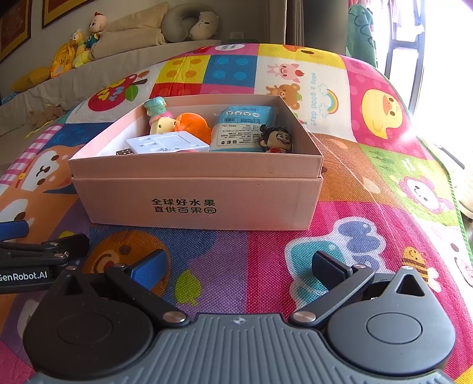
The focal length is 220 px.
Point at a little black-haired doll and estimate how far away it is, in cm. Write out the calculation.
Location: (276, 140)
Edges: (260, 138), (290, 139)
Size in the image = √((290 − 260)² + (139 − 138)²) = 30 px
Actual size ≈ 3.1 cm
Depth = focal length × actual size ÷ size in the image = 220 × 3.1 ÷ 30 = 22.7 cm
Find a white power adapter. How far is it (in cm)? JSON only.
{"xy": [168, 143], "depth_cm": 20.6}
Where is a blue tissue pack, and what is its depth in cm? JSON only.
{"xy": [242, 130], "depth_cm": 23.5}
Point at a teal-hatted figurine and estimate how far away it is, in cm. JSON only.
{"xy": [156, 114], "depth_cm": 26.6}
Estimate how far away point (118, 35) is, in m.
0.846
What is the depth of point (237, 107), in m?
0.261
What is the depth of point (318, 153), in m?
0.144
